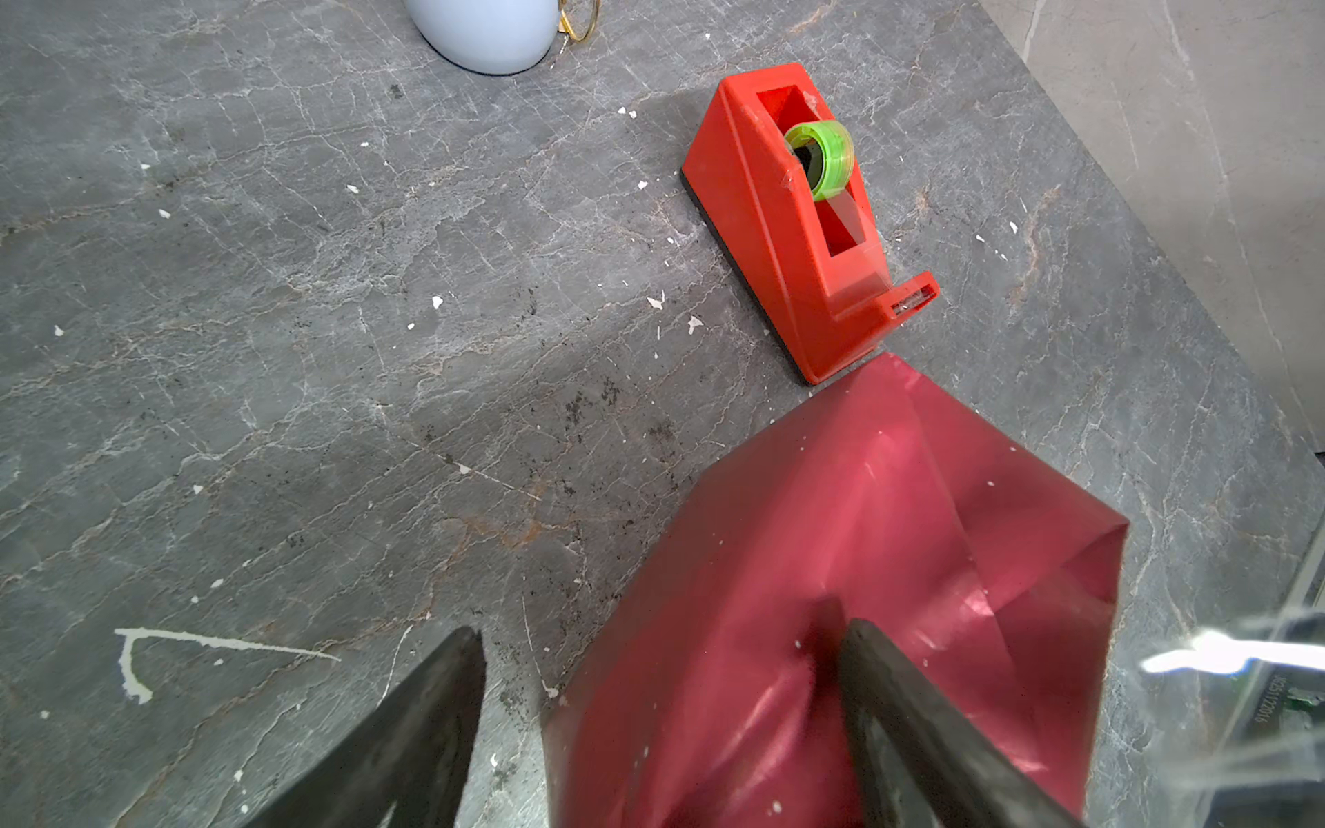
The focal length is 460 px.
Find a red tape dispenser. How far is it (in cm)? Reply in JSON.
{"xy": [770, 170], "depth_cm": 23.7}
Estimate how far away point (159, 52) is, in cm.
22.1
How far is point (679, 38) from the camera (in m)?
0.34
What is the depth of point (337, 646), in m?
0.17
